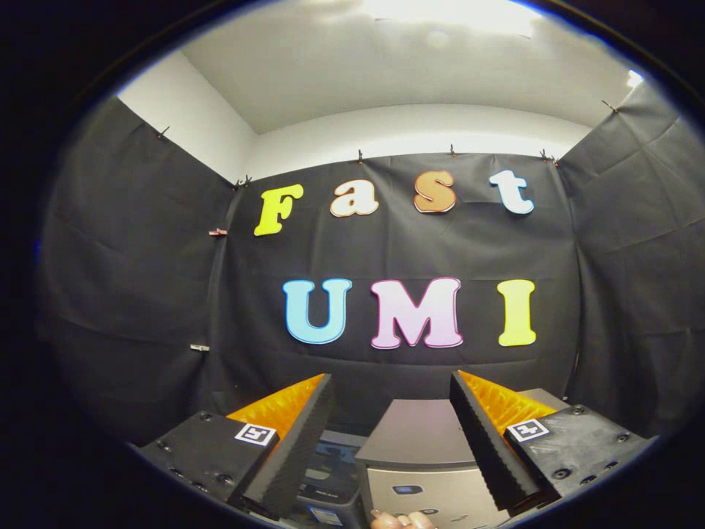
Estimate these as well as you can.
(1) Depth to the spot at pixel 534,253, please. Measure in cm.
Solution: Roughly 80.2 cm.
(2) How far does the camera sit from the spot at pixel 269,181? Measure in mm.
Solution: Roughly 1387 mm.
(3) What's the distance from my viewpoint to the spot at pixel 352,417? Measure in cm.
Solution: Roughly 77.6 cm.
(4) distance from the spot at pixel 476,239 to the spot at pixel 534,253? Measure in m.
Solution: Roughly 0.274 m.
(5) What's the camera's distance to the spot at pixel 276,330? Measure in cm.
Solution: Roughly 100.1 cm.
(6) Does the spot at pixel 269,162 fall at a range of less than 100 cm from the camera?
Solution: No.
